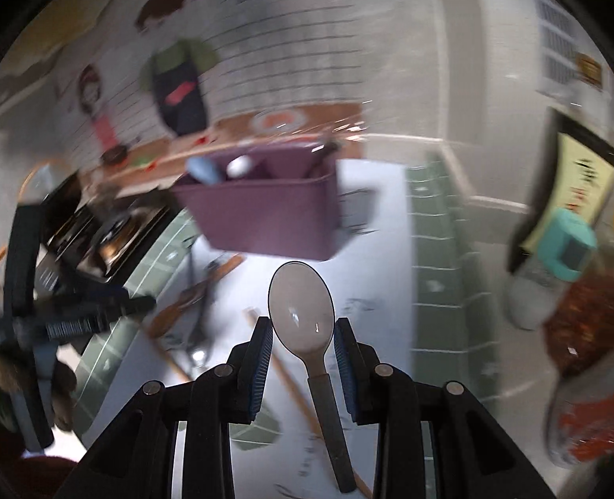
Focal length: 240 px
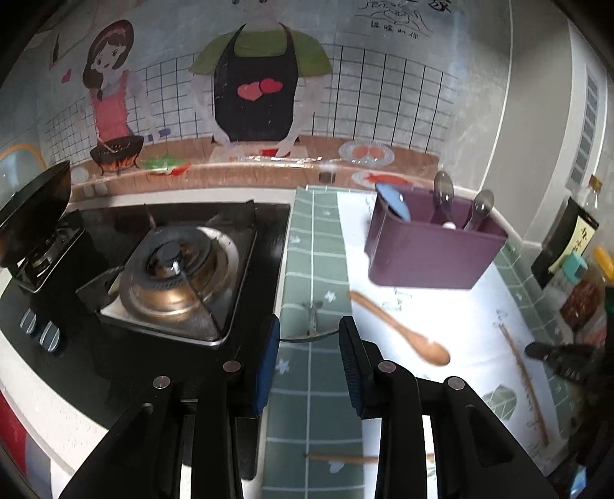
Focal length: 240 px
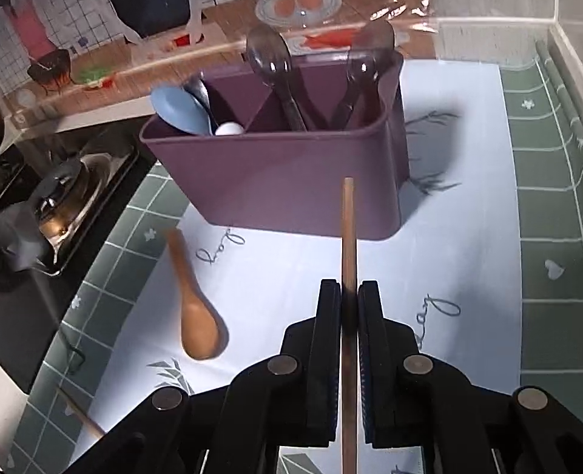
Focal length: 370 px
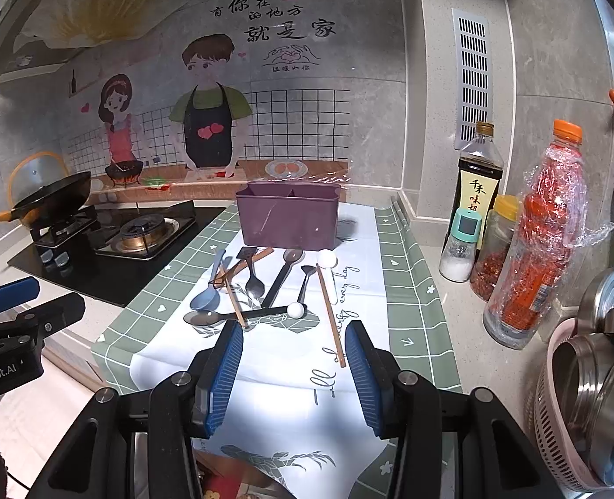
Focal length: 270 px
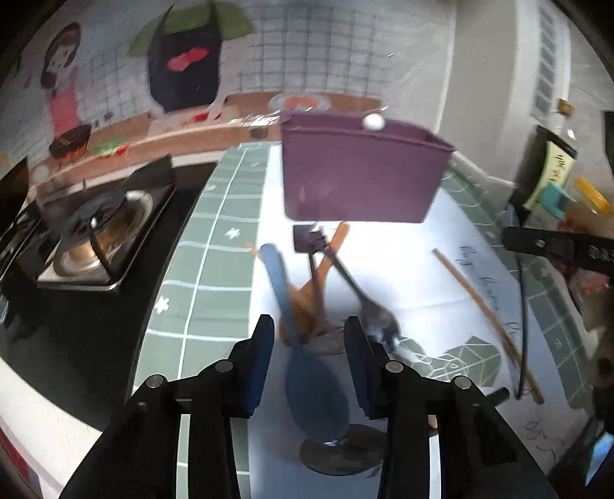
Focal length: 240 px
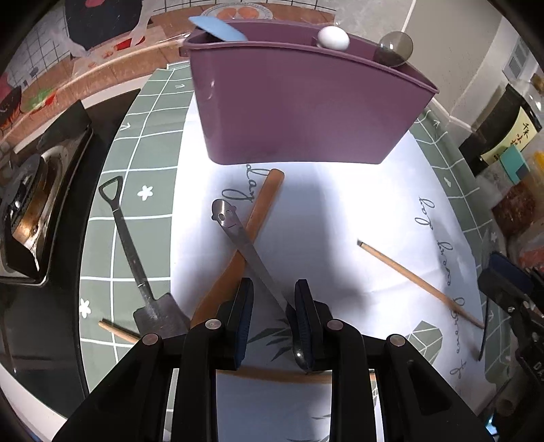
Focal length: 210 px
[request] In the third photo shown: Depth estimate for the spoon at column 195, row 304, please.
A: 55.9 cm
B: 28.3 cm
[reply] B
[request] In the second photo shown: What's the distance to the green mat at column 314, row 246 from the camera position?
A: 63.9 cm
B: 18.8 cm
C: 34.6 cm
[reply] C
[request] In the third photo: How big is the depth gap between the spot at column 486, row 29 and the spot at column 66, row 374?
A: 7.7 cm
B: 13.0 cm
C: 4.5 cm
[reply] C
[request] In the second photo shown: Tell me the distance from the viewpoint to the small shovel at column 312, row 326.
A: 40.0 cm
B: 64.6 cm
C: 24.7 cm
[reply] C
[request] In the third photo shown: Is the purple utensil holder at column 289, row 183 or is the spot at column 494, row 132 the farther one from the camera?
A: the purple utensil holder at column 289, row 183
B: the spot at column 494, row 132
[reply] B
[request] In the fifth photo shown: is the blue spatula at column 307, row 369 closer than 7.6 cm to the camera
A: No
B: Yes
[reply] A
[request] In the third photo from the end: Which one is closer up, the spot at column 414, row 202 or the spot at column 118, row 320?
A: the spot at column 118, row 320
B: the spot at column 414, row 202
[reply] A
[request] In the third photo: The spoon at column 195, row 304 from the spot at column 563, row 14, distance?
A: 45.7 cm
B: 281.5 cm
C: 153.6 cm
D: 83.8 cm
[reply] A
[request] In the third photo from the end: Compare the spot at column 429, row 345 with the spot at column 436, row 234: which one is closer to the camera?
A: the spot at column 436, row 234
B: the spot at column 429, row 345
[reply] B
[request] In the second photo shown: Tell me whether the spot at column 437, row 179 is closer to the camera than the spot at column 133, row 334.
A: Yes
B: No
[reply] B
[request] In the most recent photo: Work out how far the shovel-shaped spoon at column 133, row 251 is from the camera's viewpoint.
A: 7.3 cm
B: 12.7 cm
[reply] B
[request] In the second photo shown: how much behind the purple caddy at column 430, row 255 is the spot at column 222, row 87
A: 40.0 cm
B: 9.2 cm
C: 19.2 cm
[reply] B
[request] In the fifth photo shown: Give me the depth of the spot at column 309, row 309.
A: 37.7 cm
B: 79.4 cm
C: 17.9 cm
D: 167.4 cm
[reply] C
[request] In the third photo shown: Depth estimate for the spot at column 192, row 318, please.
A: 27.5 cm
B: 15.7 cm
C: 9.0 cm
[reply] A
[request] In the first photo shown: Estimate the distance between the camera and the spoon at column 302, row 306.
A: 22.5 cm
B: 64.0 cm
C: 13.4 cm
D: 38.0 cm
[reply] C
